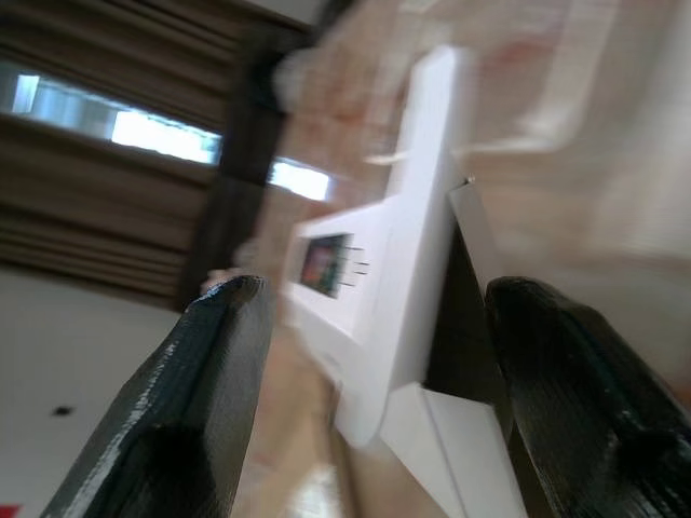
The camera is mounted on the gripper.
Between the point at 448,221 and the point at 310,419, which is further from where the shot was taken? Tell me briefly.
It's the point at 310,419.

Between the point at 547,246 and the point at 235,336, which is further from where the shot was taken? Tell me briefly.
It's the point at 547,246.

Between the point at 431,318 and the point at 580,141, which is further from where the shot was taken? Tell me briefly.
It's the point at 580,141.

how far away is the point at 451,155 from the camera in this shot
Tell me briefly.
The point at 451,155 sits about 4.5 in away.

